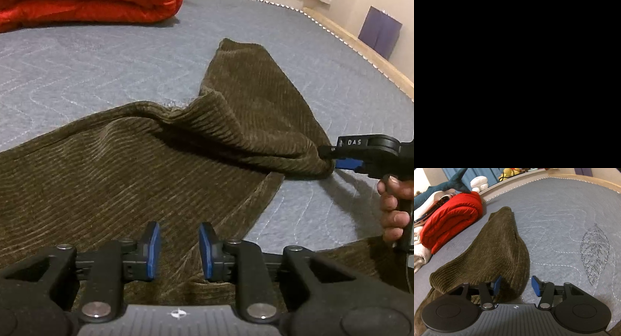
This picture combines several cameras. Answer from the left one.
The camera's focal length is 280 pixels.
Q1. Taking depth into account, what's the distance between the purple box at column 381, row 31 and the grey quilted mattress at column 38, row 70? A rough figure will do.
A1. Roughly 1505 millimeters in a straight line.

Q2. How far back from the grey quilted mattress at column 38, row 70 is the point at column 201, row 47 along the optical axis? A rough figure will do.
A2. About 204 millimeters further away.

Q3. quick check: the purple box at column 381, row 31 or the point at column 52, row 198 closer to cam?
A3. The point at column 52, row 198 is closer.

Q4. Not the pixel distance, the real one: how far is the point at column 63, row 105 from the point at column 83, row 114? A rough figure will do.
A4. ~44 millimeters

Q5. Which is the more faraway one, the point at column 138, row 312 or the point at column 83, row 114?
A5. My answer is the point at column 83, row 114.

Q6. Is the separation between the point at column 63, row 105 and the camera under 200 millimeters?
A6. no

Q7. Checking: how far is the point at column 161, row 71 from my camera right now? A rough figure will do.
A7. 512 millimeters or so.

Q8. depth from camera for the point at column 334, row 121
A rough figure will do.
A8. It's about 540 millimeters away.

